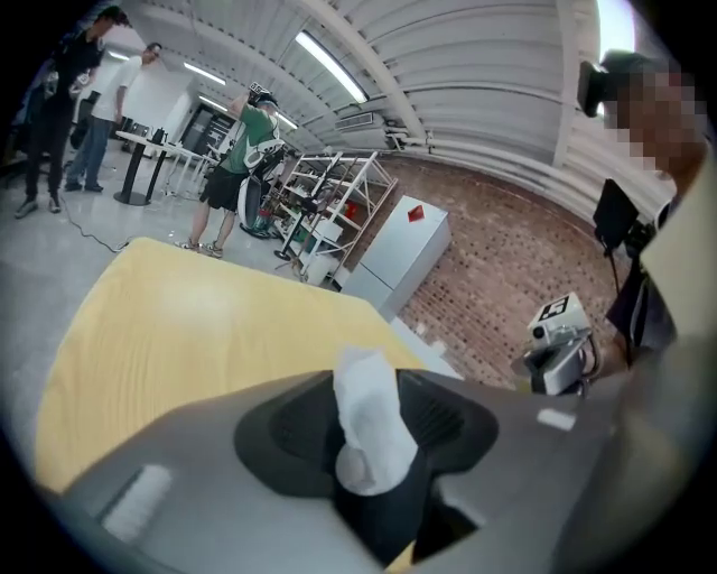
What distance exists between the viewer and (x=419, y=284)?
6.142ft

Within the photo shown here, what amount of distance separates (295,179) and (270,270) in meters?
3.568

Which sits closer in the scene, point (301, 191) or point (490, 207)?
point (490, 207)

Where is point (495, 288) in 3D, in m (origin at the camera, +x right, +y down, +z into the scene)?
(1.331, 0.026, 1.438)

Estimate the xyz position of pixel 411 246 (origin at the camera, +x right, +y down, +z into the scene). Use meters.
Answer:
(0.437, -0.357, 1.453)

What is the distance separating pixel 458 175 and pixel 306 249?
8.205 ft

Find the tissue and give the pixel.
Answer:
(370,420)

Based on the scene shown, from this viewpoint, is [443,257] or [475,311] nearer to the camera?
[475,311]

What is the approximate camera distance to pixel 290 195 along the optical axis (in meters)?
3.842

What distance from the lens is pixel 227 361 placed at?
0.467ft

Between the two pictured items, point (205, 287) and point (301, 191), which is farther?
point (301, 191)

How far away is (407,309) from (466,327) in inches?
27.51

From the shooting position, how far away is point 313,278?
7.437ft

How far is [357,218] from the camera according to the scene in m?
2.746

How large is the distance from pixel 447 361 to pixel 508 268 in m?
1.144

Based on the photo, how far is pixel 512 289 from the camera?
1334 millimetres

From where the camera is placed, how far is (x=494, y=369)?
129.6cm

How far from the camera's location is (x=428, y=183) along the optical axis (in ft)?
6.862
